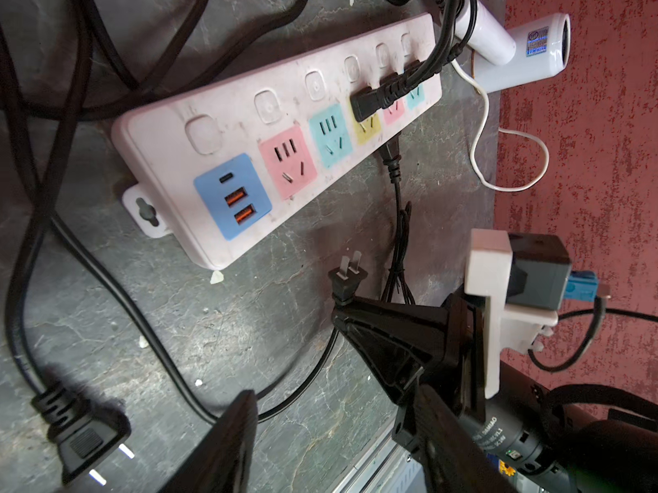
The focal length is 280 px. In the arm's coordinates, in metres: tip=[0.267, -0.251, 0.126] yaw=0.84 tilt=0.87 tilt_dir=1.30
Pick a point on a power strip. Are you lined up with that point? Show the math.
Power strip: at (233, 151)
Going straight down, the gripper lands at: (203, 315)
Error right in the image ≈ 0.008 m
Error up in the image ≈ 0.089 m
Image right, in the arm's axes = (cos(yaw), sin(yaw)) = (cos(0.84), sin(0.84)) = (0.667, 0.745)
Image up, in the arm's axes = (-sin(yaw), cos(yaw)) = (-0.745, 0.667)
Move = error right · image right + error up · image up = 0.008 · (0.667, 0.745) + 0.089 · (-0.745, 0.667) = (-0.061, 0.065) m
Goal = tip + move = (0.267, -0.251) + (-0.061, 0.065) = (0.206, -0.186) m
Length of the move = √((-0.061)² + 0.065²) = 0.089 m
Lined up (within 0.02 m)? 0.089 ≥ 0.02, so no
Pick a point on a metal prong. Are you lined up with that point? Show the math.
Metal prong: at (353, 268)
Going straight down, the gripper lands at: (203, 315)
Error right in the image ≈ 0.092 m
Error up in the image ≈ 0.020 m
Image right, in the arm's axes = (cos(yaw), sin(yaw)) = (cos(0.84), sin(0.84)) = (0.667, 0.745)
Image up, in the arm's axes = (-sin(yaw), cos(yaw)) = (-0.745, 0.667)
Move = error right · image right + error up · image up = 0.092 · (0.667, 0.745) + 0.020 · (-0.745, 0.667) = (0.046, 0.082) m
Goal = tip + move = (0.267, -0.251) + (0.046, 0.082) = (0.313, -0.169) m
Length of the move = √(0.046² + 0.082²) = 0.094 m
Lined up (within 0.02 m)? 0.094 ≥ 0.02, so no
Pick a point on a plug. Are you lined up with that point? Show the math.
Plug: at (88, 432)
Going straight down, the gripper lands at: (203, 315)
Error right in the image ≈ -0.058 m
Error up in the image ≈ -0.034 m
Image right, in the arm's axes = (cos(yaw), sin(yaw)) = (cos(0.84), sin(0.84)) = (0.667, 0.745)
Image up, in the arm's axes = (-sin(yaw), cos(yaw)) = (-0.745, 0.667)
Move = error right · image right + error up · image up = -0.058 · (0.667, 0.745) + (-0.034) · (-0.745, 0.667) = (-0.013, -0.066) m
Goal = tip + move = (0.267, -0.251) + (-0.013, -0.066) = (0.254, -0.317) m
Length of the move = √((-0.013)² + (-0.066)²) = 0.067 m
Lined up (within 0.02 m)? 0.067 ≥ 0.02, so no
